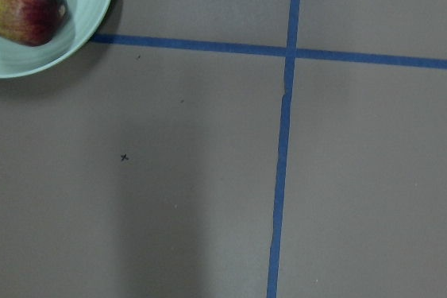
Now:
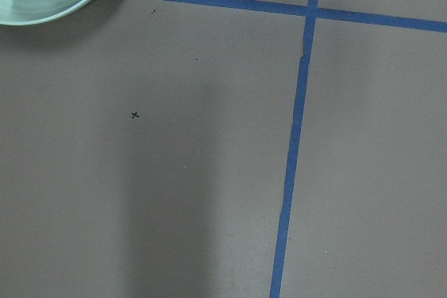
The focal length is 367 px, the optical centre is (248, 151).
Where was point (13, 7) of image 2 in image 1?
[1, 60]
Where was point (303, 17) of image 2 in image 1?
[283, 58]
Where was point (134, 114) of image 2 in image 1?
[123, 157]
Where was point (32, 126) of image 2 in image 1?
[23, 173]
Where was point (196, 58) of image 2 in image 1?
[182, 100]
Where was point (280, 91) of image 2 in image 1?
[264, 129]
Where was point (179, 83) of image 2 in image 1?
[167, 125]
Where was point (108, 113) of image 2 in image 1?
[97, 157]
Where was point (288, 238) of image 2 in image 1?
[279, 271]
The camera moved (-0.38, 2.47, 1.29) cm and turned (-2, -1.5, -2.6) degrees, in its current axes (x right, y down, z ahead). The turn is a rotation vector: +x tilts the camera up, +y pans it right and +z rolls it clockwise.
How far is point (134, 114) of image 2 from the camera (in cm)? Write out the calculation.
In image 1: (123, 157)
Lens distortion: small
Without the rotation = (123, 157) rotated by (2, 1.5, 2.6) degrees = (134, 139)
Shift in y = 139 − 114 = 25 px
Pixels from centre = 139 − 151 = -12 px
Depth = (focal length × move down − pixels from centre × move ahead) ÷ shift = (367 × 2.47 − (-12) × 1.29) ÷ 25 = (906.49 − (-15.48)) ÷ 25 = 921.97 ÷ 25 = 36.9 cm
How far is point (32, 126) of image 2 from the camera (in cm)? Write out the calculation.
In image 1: (23, 173)
Lens distortion: small
Without the rotation = (23, 173) rotated by (2, 1.5, 2.6) degrees = (36, 150)
Shift in y = 150 − 126 = 24 px
Pixels from centre = 150 − 151 = -1 px
Depth = (focal length × move down − pixels from centre × move ahead) ÷ shift = (367 × 2.47 − (-1) × 1.29) ÷ 24 = (906.49 − (-1.29)) ÷ 24 = 907.78 ÷ 24 = 37.8 cm
